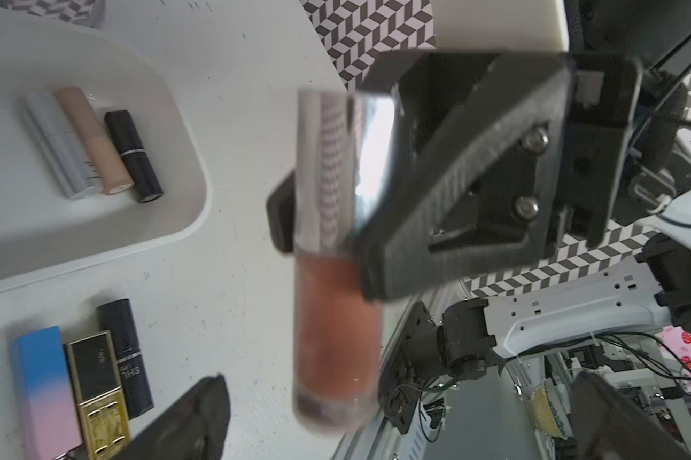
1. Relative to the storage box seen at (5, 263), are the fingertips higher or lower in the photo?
In the photo, the fingertips appear lower than the storage box seen at (5, 263).
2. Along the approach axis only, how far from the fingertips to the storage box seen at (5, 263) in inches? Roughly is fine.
I'd say 5 inches.
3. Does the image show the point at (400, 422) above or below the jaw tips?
In the image, the point at (400, 422) is below the jaw tips.
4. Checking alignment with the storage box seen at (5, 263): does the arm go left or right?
Left for the storage box seen at (5, 263).
